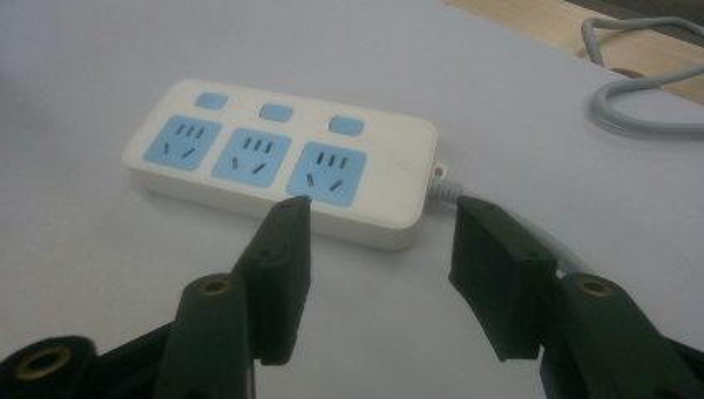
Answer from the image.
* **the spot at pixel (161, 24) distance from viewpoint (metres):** 0.303
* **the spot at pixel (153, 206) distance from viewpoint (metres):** 0.214
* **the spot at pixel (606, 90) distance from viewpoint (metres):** 0.235
